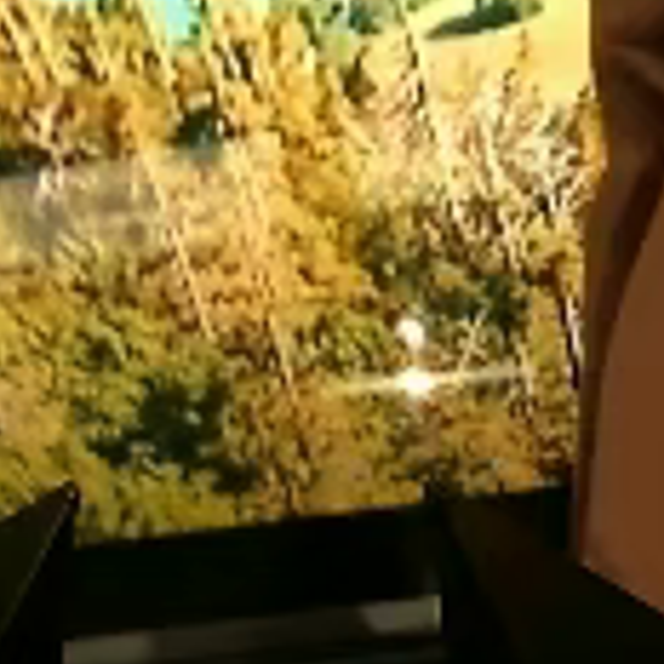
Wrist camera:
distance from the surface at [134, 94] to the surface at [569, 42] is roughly 96 mm
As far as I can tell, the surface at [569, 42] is 302 mm from the camera.
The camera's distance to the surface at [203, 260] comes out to 328 mm.
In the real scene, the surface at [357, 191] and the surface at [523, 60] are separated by 48 mm, point to point.
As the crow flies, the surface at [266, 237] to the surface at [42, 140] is 57 mm.
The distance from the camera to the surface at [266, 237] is 325 mm.
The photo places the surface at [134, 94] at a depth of 305 mm.
